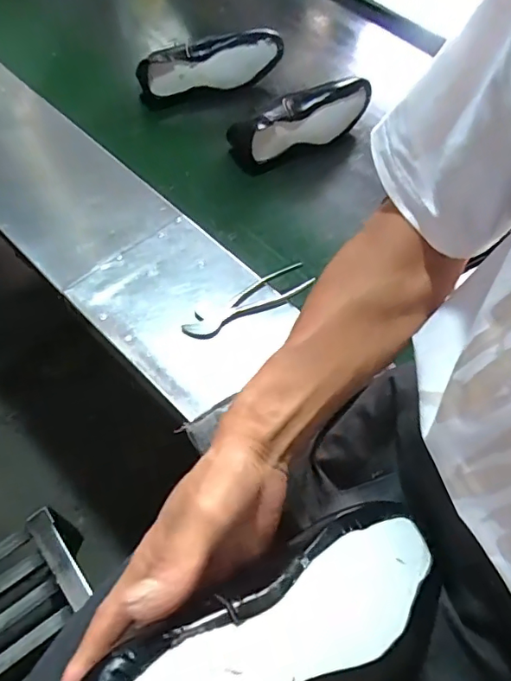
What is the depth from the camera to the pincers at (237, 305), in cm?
72.4
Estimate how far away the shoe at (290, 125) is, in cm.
93.5
